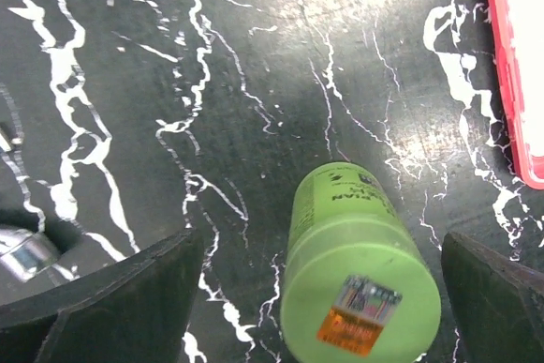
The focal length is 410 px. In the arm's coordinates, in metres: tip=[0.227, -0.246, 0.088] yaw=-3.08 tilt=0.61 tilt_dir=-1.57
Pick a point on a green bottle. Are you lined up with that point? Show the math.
Green bottle: pixel (359, 278)
Going straight down, the gripper lands at: (320, 240)
Offset right in the image ≈ 0.010 m
Offset up in the image ≈ 0.000 m
Image right, in the arm's axes = (cos(yaw), sin(yaw)) = (cos(-3.08), sin(-3.08)) = (-0.998, -0.062)
Image up, in the arm's axes = (-sin(yaw), cos(yaw)) = (0.062, -0.998)
Move = offset right * image right + offset up * image up = 0.010 * (-0.998, -0.062) + 0.000 * (0.062, -0.998) = (-0.010, -0.001) m
Goal = tip + move = (0.227, -0.246) + (-0.010, -0.001) = (0.217, -0.247) m
Length of the move = sqrt((-0.010)^2 + (-0.001)^2) = 0.010 m
Lined up (within 0.02 m)? 0.010 < 0.02, so yes
